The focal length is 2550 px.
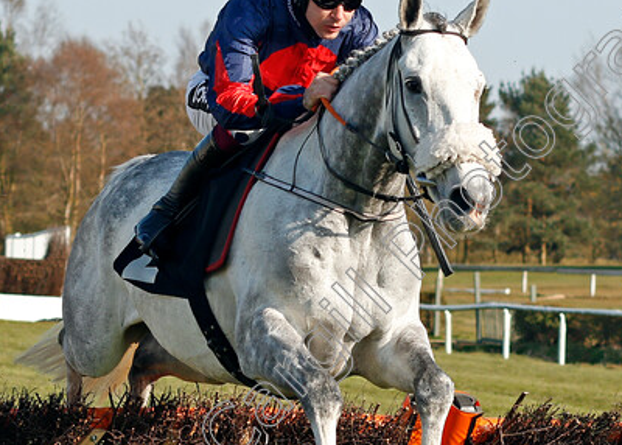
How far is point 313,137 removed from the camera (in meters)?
9.18

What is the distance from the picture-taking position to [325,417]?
7.98m

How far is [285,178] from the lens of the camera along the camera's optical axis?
30.1 feet

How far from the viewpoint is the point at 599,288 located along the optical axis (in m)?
74.0

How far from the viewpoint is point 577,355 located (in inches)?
1697

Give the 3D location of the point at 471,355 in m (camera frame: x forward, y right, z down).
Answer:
(42.29, 2.66, 2.20)

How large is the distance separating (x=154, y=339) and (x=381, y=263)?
3.19 meters

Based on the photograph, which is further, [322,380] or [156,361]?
[156,361]

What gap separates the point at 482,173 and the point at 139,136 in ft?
238

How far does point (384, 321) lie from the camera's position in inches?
344

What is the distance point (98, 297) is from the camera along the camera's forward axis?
38.8ft

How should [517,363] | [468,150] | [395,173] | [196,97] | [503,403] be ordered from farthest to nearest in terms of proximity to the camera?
[517,363] → [503,403] → [196,97] → [395,173] → [468,150]

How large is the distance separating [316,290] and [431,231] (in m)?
0.70

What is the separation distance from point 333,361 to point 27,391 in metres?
1.88

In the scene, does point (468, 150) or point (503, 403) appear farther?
point (503, 403)

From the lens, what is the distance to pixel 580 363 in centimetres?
4135

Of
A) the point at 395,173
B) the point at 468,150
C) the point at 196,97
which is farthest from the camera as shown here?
the point at 196,97

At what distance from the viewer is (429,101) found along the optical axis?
25.4 feet

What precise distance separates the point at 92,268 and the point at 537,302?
156ft

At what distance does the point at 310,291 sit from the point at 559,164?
69.9m

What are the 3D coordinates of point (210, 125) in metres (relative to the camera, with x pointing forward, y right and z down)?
(11.09, -0.44, -0.42)

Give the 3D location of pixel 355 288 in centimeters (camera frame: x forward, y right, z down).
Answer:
(873, 15, 23)

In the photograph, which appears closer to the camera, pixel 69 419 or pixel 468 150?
pixel 468 150
